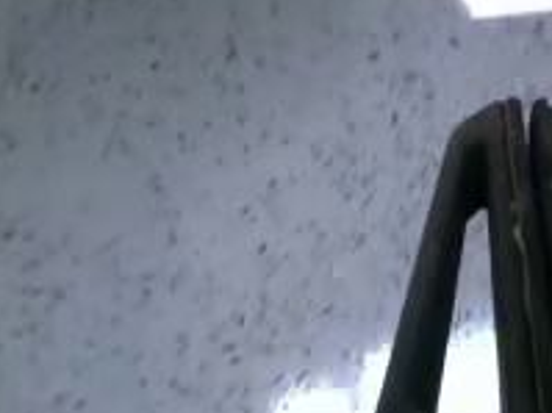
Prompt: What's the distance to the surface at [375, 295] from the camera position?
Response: 12.6 inches

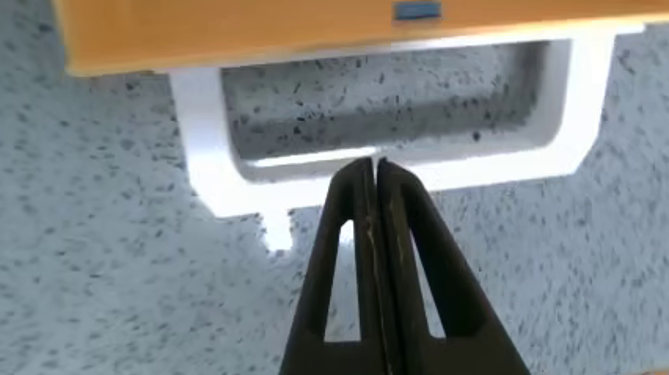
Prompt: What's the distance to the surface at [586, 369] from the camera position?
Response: 11.1 inches

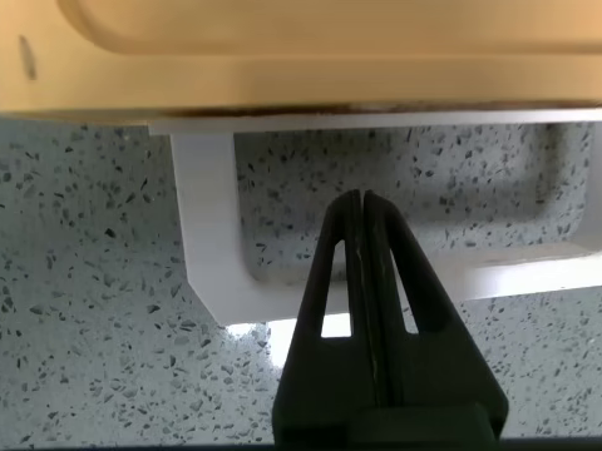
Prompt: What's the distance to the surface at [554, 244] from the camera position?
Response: 5.0 inches

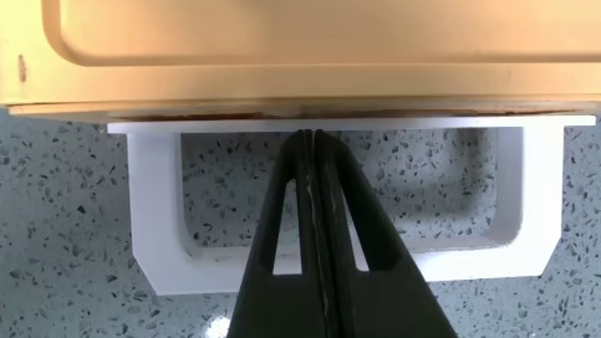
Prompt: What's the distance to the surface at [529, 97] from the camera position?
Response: 4.0 inches

